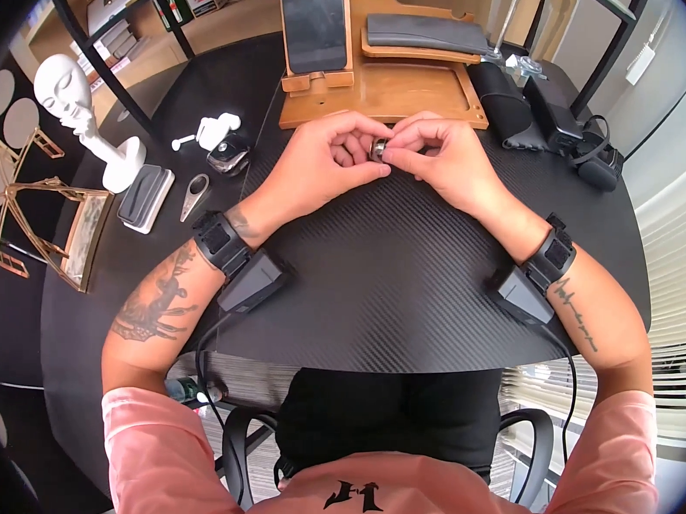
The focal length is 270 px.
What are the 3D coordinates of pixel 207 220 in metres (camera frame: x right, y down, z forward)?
(-0.126, -0.033, 0.222)

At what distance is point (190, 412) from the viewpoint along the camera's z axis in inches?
8.20

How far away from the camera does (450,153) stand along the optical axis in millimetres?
206

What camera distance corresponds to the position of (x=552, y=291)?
0.636 feet

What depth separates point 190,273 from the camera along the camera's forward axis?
21.8 cm

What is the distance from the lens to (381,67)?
0.33 metres

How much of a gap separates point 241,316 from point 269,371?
2.856ft

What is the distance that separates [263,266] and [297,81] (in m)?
0.24

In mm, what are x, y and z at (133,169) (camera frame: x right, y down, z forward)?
(-334, -134, 307)

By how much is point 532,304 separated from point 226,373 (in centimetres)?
114.4

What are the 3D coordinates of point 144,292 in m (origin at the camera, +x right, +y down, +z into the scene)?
(-0.191, 0.034, 0.203)

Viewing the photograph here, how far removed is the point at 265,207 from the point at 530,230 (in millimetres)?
234

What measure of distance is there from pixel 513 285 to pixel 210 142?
0.40 m

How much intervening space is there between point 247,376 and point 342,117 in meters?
1.08

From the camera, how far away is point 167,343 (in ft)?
0.69

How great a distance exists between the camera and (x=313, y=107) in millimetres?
311

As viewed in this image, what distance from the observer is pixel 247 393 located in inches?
36.45

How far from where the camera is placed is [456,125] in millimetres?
199
